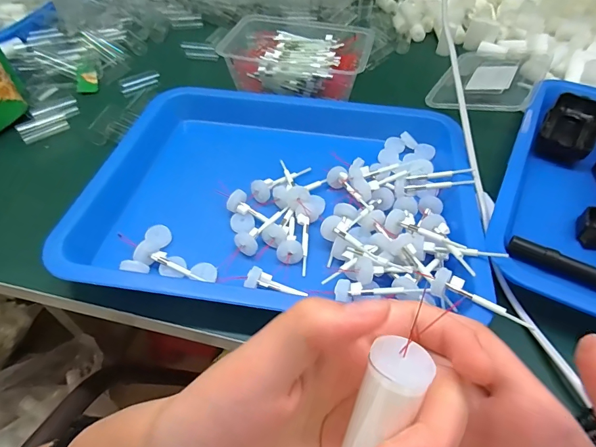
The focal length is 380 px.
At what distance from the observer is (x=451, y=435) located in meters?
0.11

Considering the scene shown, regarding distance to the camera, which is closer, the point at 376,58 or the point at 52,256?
the point at 52,256

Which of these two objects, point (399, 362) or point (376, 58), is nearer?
point (399, 362)

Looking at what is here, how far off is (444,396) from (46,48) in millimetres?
668

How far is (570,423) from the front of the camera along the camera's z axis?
0.13 m

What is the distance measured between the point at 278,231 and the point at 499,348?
0.20 m

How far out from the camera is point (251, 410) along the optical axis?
122mm

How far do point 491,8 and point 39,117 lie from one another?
659 millimetres

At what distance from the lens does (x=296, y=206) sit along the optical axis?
1.095 ft

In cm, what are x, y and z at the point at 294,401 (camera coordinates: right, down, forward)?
(-0.1, 6.1, 12.9)

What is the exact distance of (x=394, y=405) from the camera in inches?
4.72

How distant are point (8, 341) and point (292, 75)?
71.0cm

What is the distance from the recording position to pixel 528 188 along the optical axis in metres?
0.40

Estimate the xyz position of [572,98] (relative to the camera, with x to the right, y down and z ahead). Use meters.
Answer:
(0.323, -0.146, 0.447)

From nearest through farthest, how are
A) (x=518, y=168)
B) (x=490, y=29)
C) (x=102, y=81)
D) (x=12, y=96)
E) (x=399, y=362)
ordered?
(x=399, y=362) < (x=518, y=168) < (x=12, y=96) < (x=102, y=81) < (x=490, y=29)

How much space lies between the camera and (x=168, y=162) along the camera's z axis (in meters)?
0.41

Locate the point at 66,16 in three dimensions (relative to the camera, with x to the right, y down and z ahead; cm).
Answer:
(-34.3, -30.7, 57.8)

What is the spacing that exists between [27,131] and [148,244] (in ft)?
0.76

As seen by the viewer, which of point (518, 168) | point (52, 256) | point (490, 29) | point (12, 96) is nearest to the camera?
point (52, 256)

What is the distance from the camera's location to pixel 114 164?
13.97 inches

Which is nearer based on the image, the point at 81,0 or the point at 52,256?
the point at 52,256

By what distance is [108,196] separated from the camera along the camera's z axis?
0.34 meters

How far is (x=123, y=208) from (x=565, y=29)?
2.124 ft
